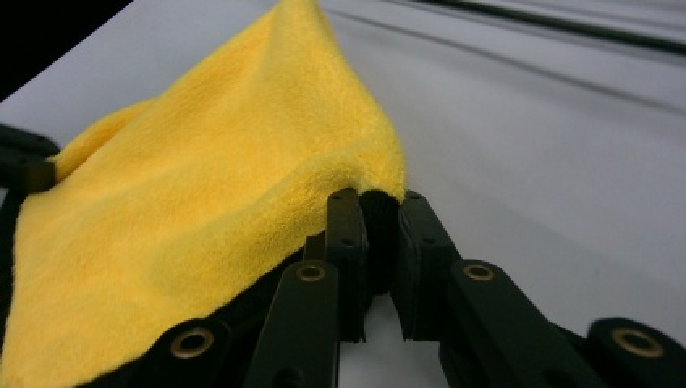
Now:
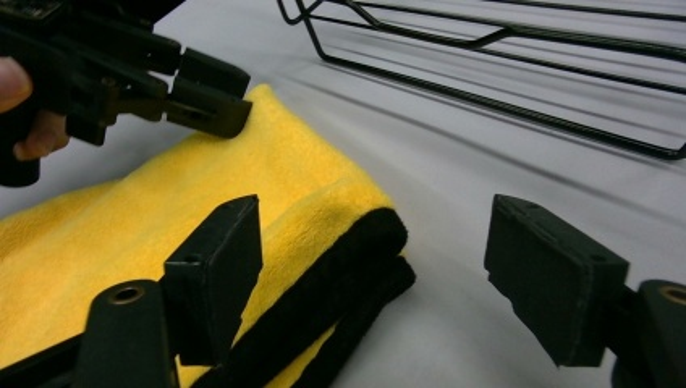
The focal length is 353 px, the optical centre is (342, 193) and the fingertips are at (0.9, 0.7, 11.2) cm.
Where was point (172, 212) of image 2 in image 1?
[196, 150]
